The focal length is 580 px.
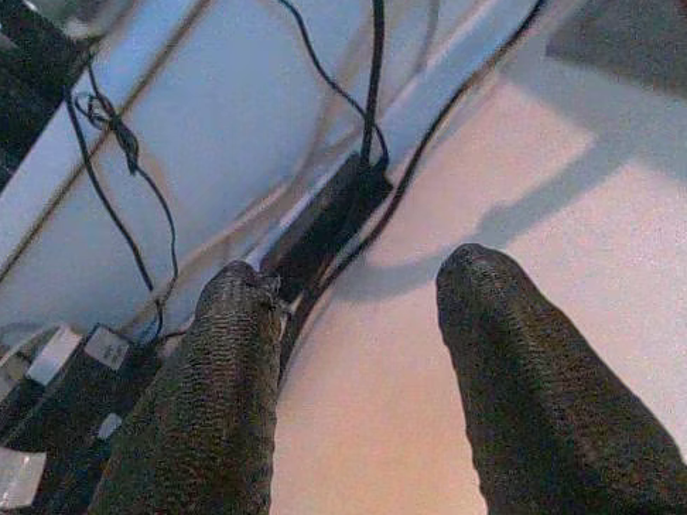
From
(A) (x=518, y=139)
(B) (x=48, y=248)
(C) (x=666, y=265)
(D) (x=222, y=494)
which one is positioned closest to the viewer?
(D) (x=222, y=494)

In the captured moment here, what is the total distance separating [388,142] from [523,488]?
1.394 ft

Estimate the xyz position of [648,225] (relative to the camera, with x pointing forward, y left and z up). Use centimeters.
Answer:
(22.0, -11.5, 1.2)

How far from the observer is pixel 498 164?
1.145ft

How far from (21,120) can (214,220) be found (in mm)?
205

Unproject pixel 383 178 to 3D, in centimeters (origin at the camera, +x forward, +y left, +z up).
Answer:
(45.8, -3.2, 6.2)

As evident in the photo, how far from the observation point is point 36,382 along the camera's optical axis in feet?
1.576

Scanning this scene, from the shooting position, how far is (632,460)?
0.059m

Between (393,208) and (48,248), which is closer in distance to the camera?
(393,208)

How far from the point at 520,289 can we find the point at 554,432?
0.082 ft

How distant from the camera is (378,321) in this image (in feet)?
1.134

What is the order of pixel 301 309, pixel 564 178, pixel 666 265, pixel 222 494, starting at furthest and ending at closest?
pixel 301 309 > pixel 564 178 > pixel 666 265 > pixel 222 494

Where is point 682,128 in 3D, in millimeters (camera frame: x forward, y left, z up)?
(238, -139, 53)

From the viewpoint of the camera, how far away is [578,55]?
1.146ft

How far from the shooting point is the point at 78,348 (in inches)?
19.00

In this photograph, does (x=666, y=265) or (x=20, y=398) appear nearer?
(x=666, y=265)

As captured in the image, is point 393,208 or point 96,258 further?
point 96,258

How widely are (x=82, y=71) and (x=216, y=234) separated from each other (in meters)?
0.171

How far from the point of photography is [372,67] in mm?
412

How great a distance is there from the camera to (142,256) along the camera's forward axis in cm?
51.5

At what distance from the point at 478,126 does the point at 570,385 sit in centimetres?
36.0

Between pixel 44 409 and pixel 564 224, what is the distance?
425 mm

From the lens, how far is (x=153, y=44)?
42.5 cm
